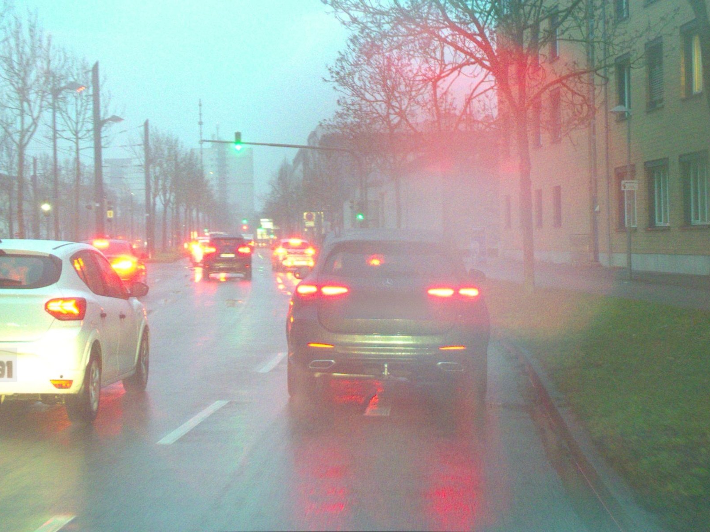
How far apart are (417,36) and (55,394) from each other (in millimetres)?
19928

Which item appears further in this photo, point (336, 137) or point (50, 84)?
point (50, 84)

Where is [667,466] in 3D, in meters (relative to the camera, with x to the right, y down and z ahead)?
(1.89, 1.21, 9.24)

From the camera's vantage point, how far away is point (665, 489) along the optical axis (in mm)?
8570

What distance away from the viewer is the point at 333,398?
43.1 ft

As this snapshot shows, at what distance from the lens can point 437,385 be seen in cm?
1310

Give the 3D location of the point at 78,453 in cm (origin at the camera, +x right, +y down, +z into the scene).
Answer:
(-204, 138, 1123)

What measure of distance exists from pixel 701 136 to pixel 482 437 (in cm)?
3004

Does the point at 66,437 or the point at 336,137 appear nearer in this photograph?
the point at 66,437

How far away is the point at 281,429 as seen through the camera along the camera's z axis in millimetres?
13035

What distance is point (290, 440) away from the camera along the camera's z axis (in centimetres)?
1307

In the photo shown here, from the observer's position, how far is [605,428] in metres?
11.1

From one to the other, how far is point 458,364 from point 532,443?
3.01 feet

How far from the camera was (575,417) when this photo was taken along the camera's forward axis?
503 inches

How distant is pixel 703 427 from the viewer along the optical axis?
1088 cm

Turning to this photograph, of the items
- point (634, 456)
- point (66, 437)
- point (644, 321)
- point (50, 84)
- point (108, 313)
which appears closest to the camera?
point (634, 456)

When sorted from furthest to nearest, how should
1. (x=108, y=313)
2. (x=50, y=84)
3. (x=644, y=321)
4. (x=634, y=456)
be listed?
(x=50, y=84) > (x=644, y=321) > (x=108, y=313) > (x=634, y=456)

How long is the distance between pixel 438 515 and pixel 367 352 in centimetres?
151

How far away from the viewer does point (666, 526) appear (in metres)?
7.71

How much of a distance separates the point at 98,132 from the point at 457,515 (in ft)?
149

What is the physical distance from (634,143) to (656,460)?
1593 inches

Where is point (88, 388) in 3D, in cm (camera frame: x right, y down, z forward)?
(-202, 92, 1151)

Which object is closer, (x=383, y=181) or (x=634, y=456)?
(x=634, y=456)
